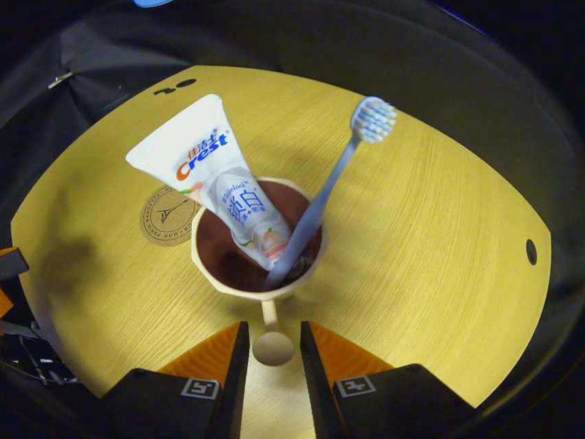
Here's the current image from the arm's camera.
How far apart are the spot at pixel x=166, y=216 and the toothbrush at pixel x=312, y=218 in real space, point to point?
7.2 inches

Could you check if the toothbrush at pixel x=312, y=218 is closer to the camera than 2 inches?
no

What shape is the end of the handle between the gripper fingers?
It is round, like a knob.

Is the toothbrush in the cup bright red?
No, the toothbrush is blue with pale bristles.

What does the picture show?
A gripper with black and orange fingers is at the handle of a cup holding a Crest toothpaste tube and a blue toothbrush on a light wood-look surface.

